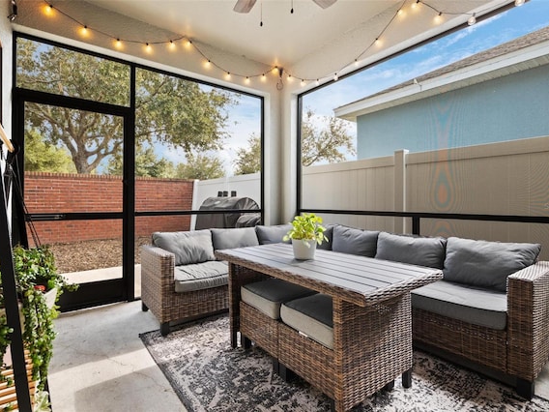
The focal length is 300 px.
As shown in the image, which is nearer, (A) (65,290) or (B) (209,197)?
(A) (65,290)

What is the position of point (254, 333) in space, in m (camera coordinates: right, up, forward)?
(-0.14, -0.92, 2.19)

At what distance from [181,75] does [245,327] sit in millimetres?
3143

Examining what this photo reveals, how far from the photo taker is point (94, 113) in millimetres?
3240

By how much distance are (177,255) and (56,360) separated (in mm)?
1292

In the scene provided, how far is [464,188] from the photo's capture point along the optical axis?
2915 mm

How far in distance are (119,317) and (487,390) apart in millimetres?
3024

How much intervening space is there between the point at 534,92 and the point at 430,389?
2604mm

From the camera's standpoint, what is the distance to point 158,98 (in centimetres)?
365

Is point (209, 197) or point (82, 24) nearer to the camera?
point (82, 24)

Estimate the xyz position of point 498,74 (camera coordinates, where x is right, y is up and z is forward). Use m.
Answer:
(2.10, 1.23, 2.88)

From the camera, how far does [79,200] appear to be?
3.13 m

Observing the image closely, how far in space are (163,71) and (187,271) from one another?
2449mm

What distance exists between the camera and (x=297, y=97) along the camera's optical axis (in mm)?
4687

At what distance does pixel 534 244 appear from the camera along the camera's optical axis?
7.59ft

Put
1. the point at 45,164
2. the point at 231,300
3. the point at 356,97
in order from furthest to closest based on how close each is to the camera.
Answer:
the point at 356,97 → the point at 45,164 → the point at 231,300

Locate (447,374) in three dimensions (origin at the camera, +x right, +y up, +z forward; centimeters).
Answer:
(114, -111, 202)

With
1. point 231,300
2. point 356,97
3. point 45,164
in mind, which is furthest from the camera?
point 356,97

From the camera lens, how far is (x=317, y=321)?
1696mm

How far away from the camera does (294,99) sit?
15.3 ft

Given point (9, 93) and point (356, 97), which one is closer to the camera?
point (9, 93)

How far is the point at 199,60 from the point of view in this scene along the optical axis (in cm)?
383

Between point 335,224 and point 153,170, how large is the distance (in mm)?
2312
